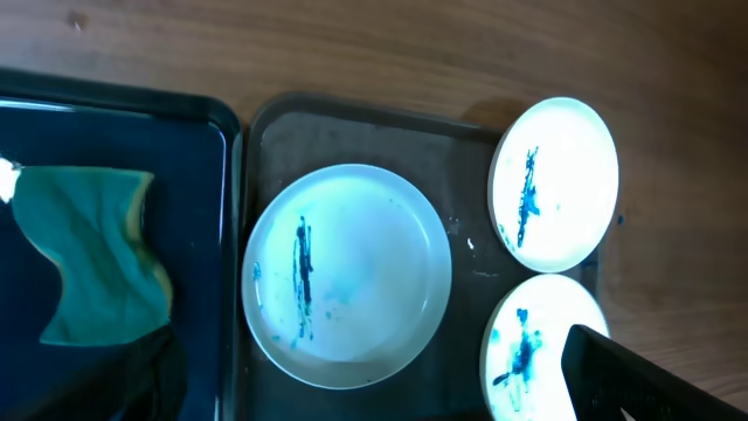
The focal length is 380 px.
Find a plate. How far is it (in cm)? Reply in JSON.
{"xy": [346, 270], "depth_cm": 33.4}
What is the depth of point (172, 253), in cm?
27.8
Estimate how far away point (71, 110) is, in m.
0.254
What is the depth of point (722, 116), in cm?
58.7
